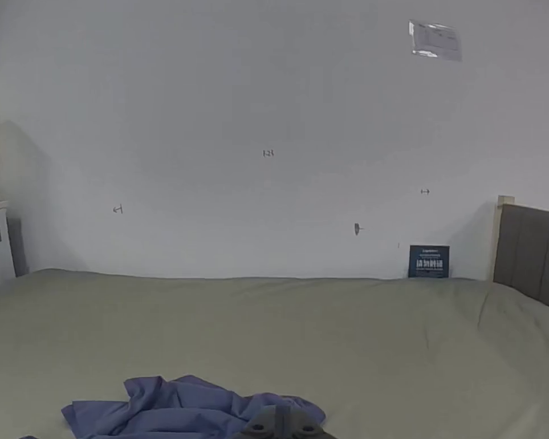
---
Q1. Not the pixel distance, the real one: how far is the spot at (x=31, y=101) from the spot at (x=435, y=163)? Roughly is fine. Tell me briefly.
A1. Just about 186cm.

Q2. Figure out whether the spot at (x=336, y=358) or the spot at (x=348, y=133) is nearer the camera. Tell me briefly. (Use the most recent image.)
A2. The spot at (x=336, y=358).

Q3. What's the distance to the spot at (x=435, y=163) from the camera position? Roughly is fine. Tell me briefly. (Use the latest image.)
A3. 116cm.

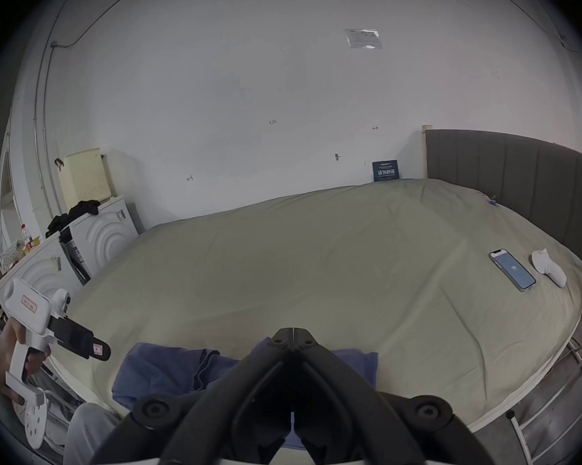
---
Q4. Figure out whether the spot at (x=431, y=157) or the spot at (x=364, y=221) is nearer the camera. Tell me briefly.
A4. The spot at (x=364, y=221).

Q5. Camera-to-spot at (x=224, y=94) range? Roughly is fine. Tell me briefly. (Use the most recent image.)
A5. Maybe 99cm.

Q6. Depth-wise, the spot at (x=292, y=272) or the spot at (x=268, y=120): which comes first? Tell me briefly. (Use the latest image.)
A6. It's the spot at (x=292, y=272).

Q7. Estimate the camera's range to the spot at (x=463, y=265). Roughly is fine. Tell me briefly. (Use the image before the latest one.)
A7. It's roughly 119cm from the lens.

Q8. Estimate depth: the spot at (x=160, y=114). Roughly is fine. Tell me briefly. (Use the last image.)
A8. 103cm or so.

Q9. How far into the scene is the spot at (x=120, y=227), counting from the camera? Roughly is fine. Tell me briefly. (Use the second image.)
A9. It's about 110cm away.

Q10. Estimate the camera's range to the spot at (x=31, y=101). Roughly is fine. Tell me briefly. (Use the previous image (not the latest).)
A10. 126cm, roughly.

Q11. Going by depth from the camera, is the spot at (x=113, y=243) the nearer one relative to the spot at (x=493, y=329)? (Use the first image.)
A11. No.

